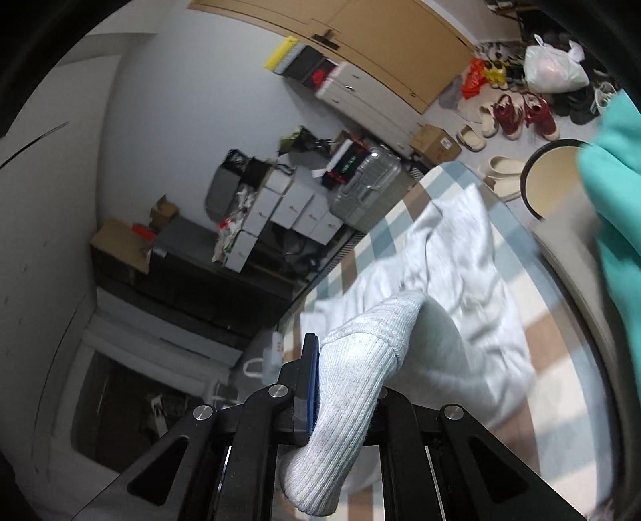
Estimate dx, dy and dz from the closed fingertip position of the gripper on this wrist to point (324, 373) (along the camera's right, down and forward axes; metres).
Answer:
(-0.002, 0.000, -0.040)

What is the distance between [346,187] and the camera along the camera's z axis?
3.919 ft

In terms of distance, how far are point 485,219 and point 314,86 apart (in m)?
1.275

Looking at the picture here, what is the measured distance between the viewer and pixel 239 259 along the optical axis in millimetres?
1773

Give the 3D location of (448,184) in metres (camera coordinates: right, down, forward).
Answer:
(0.233, -0.176, 0.413)

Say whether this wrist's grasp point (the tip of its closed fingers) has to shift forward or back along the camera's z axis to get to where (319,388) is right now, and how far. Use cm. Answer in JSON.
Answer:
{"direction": "back", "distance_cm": 4.5}

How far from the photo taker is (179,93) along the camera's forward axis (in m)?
1.214

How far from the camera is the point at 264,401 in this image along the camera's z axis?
0.076 m

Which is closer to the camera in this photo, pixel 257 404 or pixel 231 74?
pixel 257 404

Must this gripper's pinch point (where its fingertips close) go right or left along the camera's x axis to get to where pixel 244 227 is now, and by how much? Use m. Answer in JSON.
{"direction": "left", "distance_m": 0.559}

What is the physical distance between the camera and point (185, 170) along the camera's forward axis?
1.657 metres

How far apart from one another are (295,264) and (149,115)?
5.863 feet

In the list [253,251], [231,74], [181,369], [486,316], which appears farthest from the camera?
[181,369]

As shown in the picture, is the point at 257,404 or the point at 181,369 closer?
the point at 257,404

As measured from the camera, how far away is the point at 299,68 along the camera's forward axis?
3.186 ft

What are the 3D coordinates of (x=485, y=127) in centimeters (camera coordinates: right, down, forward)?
(74.4, -70.1, 82.7)

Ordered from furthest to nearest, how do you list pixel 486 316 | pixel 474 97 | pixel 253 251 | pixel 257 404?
pixel 253 251 > pixel 474 97 > pixel 486 316 > pixel 257 404

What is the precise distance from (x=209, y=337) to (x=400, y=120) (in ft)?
9.269

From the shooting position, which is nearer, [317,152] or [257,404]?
[257,404]

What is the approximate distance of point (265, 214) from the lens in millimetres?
1538

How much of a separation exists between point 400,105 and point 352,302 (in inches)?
45.99

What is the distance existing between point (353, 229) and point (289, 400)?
1.550m

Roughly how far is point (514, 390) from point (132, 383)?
3.759 metres

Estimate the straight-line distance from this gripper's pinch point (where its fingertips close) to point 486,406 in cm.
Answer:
16.4

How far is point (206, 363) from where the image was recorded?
2928 millimetres

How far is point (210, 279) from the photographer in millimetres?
1922

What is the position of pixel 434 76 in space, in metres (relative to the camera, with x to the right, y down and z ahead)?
(0.776, -1.455, 1.231)
